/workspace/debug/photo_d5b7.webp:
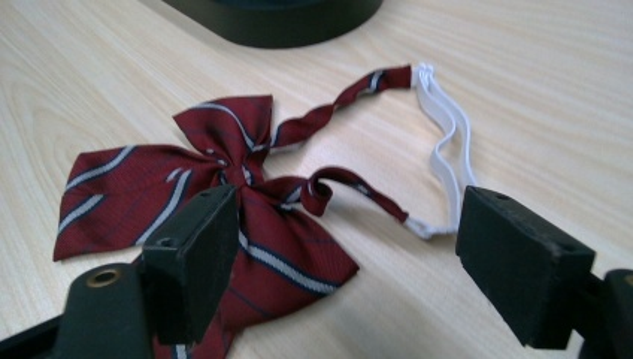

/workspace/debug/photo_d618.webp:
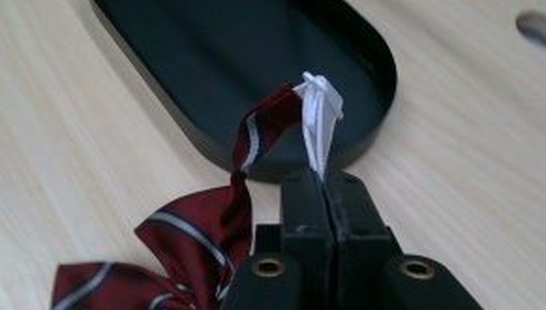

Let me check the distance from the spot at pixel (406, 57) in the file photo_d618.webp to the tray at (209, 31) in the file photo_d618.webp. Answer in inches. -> 6.3 inches.
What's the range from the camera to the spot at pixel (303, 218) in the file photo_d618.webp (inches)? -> 3.2 inches.
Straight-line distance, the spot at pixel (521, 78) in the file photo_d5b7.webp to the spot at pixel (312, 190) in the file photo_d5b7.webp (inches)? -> 5.8 inches.
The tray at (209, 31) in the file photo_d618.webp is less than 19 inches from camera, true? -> Yes.
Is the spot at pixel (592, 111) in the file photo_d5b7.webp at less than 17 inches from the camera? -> Yes.
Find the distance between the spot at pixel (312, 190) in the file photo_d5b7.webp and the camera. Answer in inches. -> 5.8 inches.
